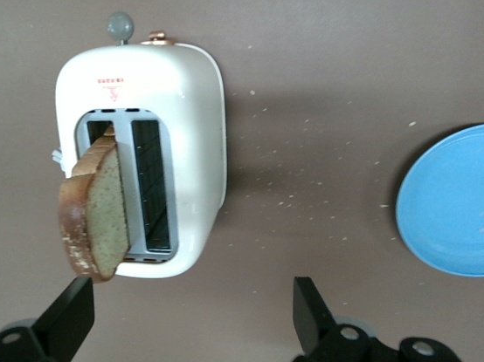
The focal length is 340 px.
**Question:** With y measured upward from the image's bottom edge, is the y of the white toaster at (155, 89) greater than the y of the bread slice at (93, 226)?
a. no b. yes
**Answer:** b

**Question:** Suppose another picture is butted against this photo's left edge. Is the white toaster at (155, 89) nearer that shared border than the opposite edge?
a. no b. yes
**Answer:** b

